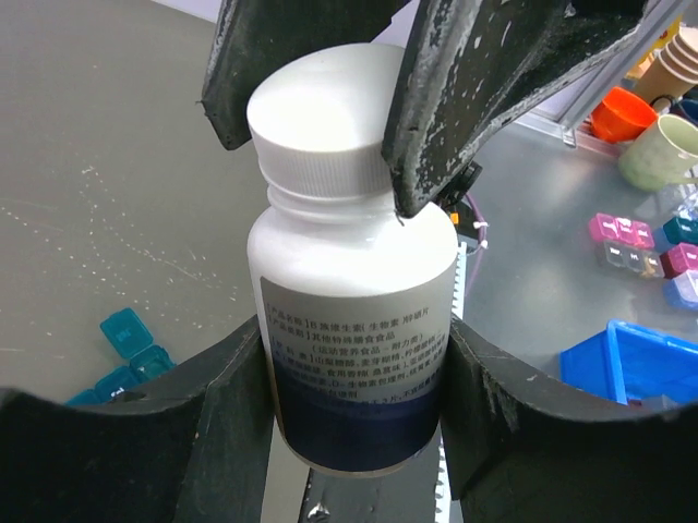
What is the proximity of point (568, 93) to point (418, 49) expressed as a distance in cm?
76.8

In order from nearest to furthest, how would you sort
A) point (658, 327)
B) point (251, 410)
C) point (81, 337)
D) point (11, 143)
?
point (251, 410)
point (81, 337)
point (11, 143)
point (658, 327)

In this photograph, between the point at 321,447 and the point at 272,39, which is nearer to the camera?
the point at 272,39

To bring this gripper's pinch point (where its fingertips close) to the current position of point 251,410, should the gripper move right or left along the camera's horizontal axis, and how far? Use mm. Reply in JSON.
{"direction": "left", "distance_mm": 26}

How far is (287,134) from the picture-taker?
7.5 centimetres

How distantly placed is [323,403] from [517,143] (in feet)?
2.198

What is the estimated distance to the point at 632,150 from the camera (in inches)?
26.50

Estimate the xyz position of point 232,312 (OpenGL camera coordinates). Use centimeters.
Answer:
(-12.1, -5.0, -42.3)

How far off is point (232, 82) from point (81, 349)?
0.376 m

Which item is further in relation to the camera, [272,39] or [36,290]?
[36,290]

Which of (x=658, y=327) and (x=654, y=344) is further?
(x=658, y=327)

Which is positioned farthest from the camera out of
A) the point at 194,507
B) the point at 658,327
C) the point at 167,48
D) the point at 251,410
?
the point at 167,48

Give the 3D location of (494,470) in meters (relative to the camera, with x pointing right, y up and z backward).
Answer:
(0.027, -0.040, -0.080)

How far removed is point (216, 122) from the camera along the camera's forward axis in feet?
0.287

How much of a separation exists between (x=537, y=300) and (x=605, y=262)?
0.128 meters

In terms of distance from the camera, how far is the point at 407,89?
6.3 centimetres

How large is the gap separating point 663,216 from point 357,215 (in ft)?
2.537

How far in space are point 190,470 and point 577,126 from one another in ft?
2.699

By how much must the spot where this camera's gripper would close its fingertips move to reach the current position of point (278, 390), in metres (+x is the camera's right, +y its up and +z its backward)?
(-0.021, -0.015, 0.037)

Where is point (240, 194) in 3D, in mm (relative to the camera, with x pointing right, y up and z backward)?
(-133, 79, -496)

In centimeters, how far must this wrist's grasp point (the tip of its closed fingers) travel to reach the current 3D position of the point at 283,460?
27.4

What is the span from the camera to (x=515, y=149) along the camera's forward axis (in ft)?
2.184

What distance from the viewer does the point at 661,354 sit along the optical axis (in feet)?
1.426

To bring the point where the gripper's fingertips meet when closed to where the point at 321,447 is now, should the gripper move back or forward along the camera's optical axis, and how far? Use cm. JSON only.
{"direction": "back", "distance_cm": 3.8}

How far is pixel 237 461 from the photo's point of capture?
0.294 ft

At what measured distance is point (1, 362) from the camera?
35.1 centimetres

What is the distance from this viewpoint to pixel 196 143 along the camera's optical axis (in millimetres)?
518
